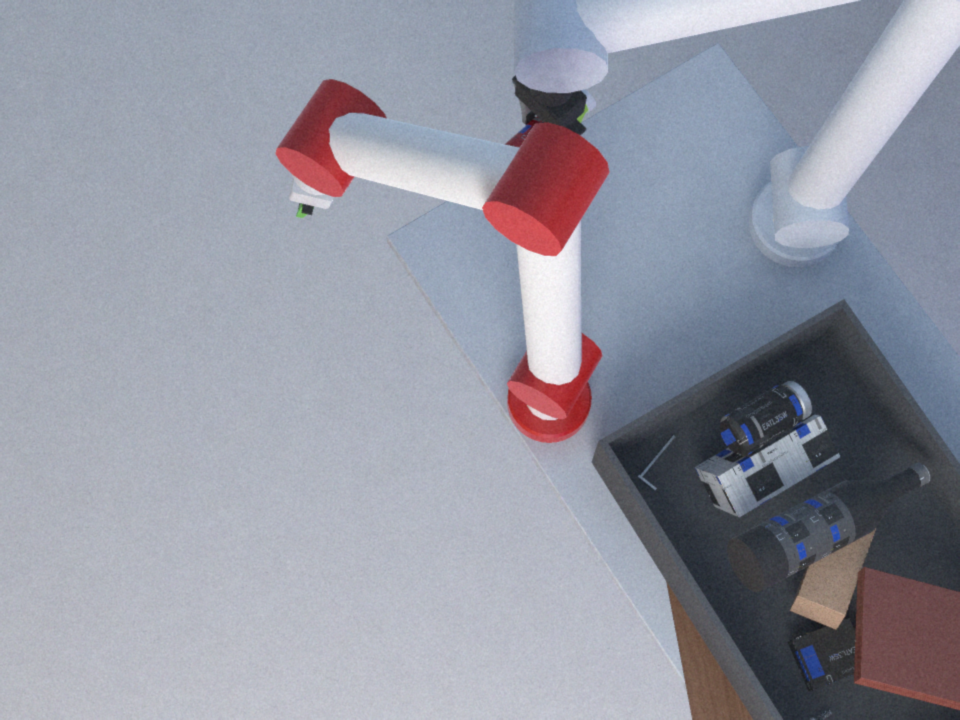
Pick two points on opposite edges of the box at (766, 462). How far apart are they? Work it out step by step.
Actual size ~ 18.5 cm
Edges: (709, 496), (826, 428)
Size in pixels = sqrt((826 - 709)**2 + (496 - 428)**2) = 135 px
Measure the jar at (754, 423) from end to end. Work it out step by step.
Actual size ~ 12.8 cm
Edges: (725, 441), (806, 393)
Size in pixels = sqrt((806 - 725)**2 + (441 - 393)**2) = 94 px
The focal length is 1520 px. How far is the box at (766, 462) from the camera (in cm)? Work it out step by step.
Distance = focal length * actual size / size in pixels = 1520 * 18.5 / 135 = 208.3 cm
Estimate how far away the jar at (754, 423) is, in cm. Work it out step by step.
Distance = focal length * actual size / size in pixels = 1520 * 12.8 / 94 = 207.0 cm
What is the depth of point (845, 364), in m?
2.182
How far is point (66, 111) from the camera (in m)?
3.218
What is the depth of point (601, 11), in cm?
163.9
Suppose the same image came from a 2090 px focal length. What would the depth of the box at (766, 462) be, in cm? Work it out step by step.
Distance = focal length * actual size / size in pixels = 2090 * 18.5 / 135 = 286.4 cm
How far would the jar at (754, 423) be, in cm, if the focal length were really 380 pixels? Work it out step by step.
Distance = focal length * actual size / size in pixels = 380 * 12.8 / 94 = 51.7 cm
